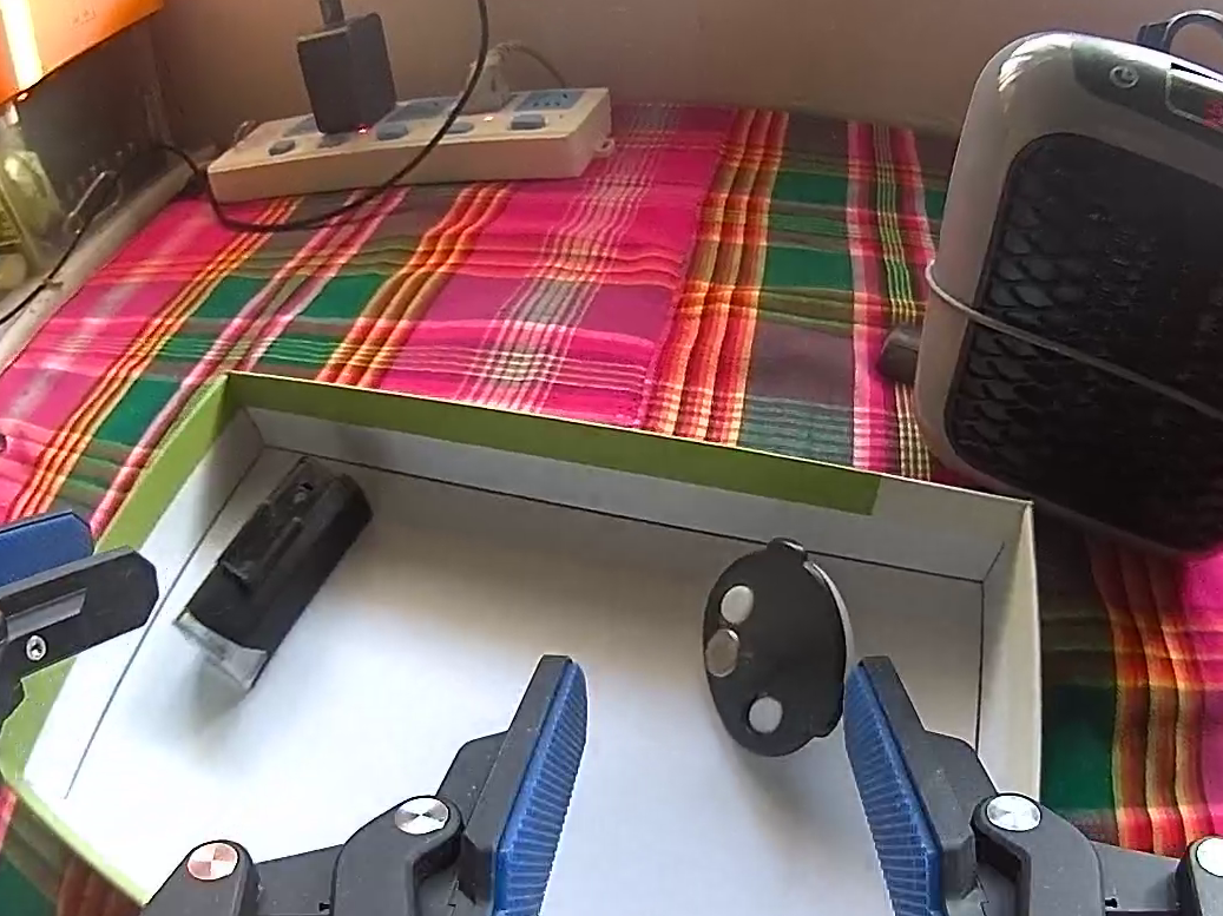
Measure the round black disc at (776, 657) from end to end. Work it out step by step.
Physical span ≈ 4.8 cm
Edges: (776, 539), (776, 757)
Span in pixels = 757 - 539 = 218 px
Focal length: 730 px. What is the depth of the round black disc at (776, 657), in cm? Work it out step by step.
Distance from the camera = focal length × physical span / span in pixels = 730 × 4.8 / 218 = 16.1 cm
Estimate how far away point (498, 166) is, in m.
0.33
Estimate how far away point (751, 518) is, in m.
0.19
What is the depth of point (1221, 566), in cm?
19.0
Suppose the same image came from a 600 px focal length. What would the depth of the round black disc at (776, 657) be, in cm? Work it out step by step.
Distance from the camera = focal length × physical span / span in pixels = 600 × 4.8 / 218 = 13.2 cm
